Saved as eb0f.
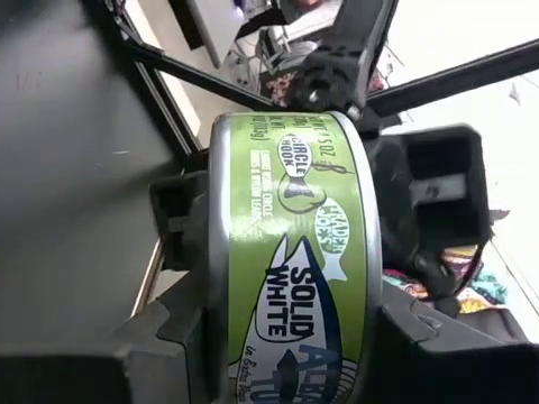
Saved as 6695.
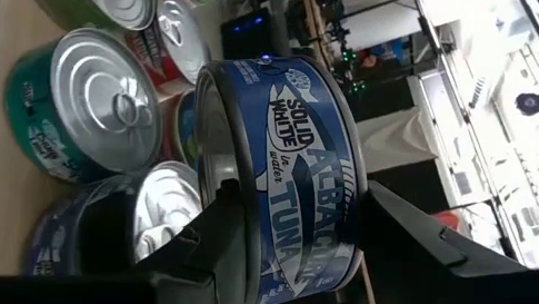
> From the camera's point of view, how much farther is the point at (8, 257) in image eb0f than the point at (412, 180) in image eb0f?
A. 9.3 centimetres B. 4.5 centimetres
A
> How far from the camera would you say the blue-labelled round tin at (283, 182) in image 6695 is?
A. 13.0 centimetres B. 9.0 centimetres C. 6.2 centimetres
B
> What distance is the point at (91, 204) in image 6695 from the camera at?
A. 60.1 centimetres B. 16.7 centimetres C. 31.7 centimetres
B
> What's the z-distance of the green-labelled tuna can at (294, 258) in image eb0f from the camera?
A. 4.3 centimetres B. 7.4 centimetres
B
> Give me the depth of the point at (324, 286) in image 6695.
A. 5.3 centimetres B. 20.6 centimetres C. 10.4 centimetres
C
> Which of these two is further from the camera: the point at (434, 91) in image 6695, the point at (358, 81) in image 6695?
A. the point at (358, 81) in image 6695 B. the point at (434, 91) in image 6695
B
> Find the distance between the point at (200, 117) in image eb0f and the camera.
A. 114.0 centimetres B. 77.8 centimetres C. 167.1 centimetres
B
